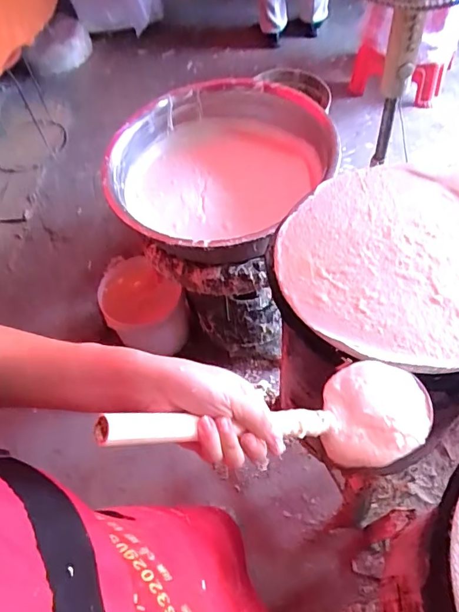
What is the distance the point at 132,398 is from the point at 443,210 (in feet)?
1.998

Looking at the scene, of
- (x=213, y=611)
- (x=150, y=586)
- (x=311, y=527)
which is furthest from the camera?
(x=311, y=527)

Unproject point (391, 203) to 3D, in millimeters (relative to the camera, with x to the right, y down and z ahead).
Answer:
(264, -166, 763)

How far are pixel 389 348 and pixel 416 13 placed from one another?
0.777 metres

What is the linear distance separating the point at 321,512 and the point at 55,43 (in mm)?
2392

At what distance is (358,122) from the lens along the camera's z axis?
2688 mm

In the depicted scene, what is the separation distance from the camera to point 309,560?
126.4 cm

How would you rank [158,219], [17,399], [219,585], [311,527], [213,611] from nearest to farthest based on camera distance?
[17,399] < [213,611] < [219,585] < [158,219] < [311,527]

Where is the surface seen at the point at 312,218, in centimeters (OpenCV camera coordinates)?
(13.5, -14.2, 75.9)

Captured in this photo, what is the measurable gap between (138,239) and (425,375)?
1470 mm

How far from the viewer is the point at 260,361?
157.8cm

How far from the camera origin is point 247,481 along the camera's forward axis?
138.9cm

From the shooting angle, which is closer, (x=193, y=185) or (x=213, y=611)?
(x=213, y=611)

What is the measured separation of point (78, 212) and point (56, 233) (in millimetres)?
133

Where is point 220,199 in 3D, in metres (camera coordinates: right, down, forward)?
(-0.023, -0.264, 1.157)

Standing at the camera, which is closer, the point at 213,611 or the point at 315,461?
the point at 213,611

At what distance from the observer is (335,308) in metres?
0.654

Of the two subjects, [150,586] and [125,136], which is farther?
[125,136]

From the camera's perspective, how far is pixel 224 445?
0.349m

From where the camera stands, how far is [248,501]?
4.513 ft

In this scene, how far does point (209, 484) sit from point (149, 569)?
1.066 m

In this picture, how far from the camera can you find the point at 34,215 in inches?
81.53

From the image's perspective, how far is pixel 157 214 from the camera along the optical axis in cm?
116.7
